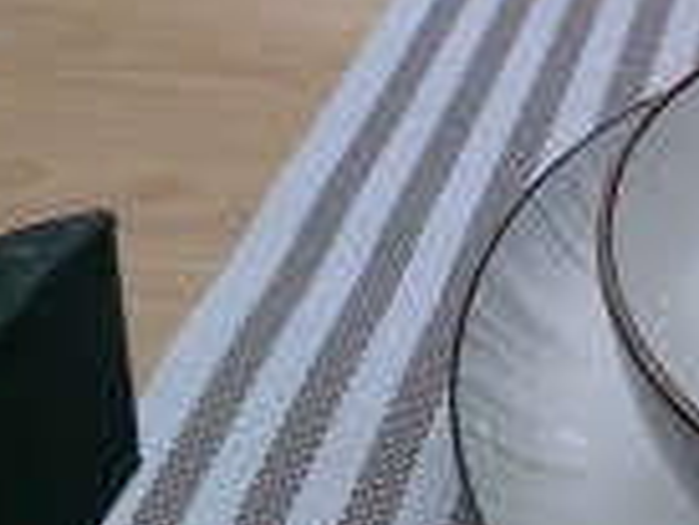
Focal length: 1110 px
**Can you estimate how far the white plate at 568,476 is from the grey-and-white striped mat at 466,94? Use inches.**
5.7

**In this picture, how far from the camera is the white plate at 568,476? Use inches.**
8.6

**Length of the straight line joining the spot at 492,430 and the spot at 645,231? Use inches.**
2.0

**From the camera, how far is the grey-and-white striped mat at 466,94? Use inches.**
12.9

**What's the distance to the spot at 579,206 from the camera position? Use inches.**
9.8

